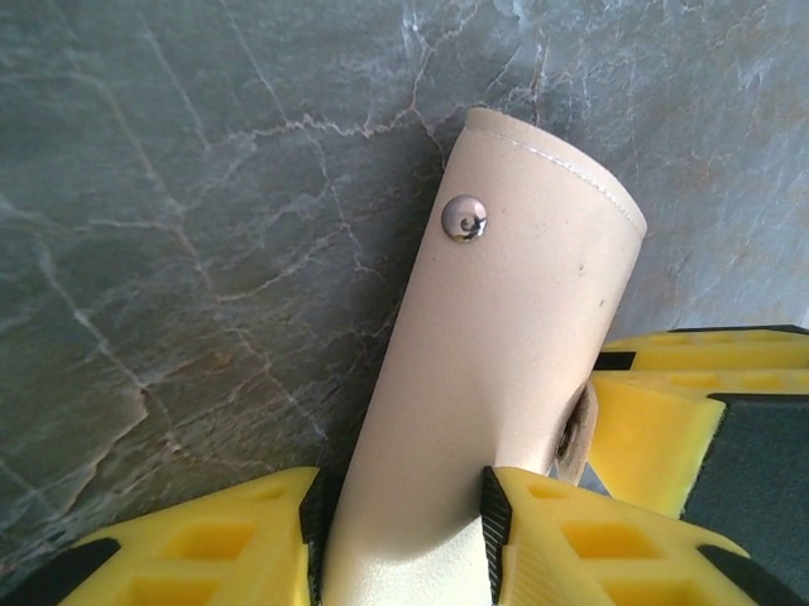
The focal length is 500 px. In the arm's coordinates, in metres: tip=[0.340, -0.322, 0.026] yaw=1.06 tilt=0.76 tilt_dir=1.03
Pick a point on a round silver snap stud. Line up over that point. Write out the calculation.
Round silver snap stud: at (465, 219)
Spot straight below the gripper: (404, 488)
Offset right in the picture ~ 0.011 m
Offset up in the picture ~ 0.051 m
Picture right, in the arm's axes = (cos(yaw), sin(yaw)) = (cos(1.06), sin(1.06)) = (0.489, 0.872)
Picture up, in the arm's axes = (-sin(yaw), cos(yaw)) = (-0.872, 0.489)
Move = offset right * picture right + offset up * picture up = 0.011 * (0.489, 0.872) + 0.051 * (-0.872, 0.489) = (-0.039, 0.035) m
Goal = tip + move = (0.340, -0.322) + (-0.039, 0.035) = (0.301, -0.287) m
Length of the move = sqrt((-0.039)**2 + 0.035**2) = 0.052 m
Lined up already (within 0.02 m)? 0.052 >= 0.02, so no
